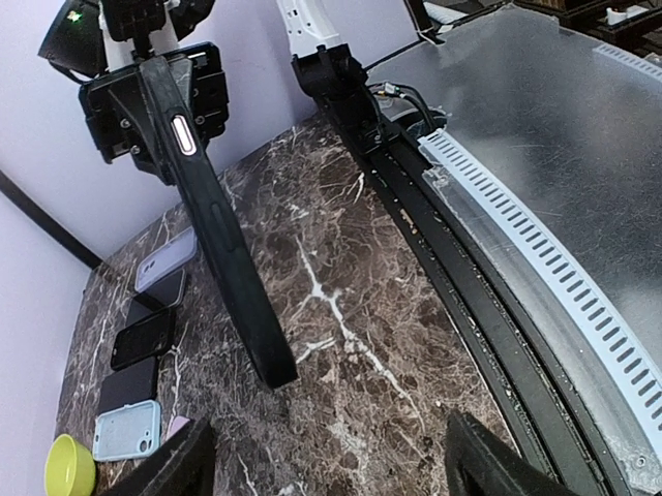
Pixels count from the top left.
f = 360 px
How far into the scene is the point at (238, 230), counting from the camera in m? It's roughly 0.113 meters from the lens.
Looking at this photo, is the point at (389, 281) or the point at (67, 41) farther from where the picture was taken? The point at (389, 281) lies farther out.
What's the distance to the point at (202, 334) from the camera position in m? Depth: 0.441 meters.
